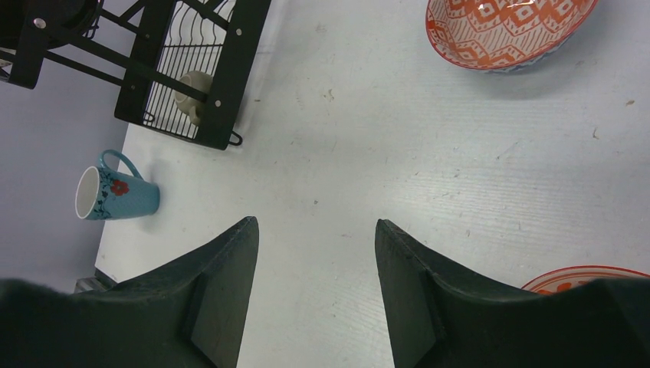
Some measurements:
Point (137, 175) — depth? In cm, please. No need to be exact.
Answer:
58 cm
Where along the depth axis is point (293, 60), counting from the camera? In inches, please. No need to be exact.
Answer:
17 in
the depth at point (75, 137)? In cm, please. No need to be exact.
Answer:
67 cm
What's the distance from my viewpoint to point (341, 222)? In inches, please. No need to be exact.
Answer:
14 in
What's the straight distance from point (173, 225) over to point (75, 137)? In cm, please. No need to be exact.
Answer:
33 cm
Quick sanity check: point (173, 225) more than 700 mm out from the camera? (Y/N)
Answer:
N
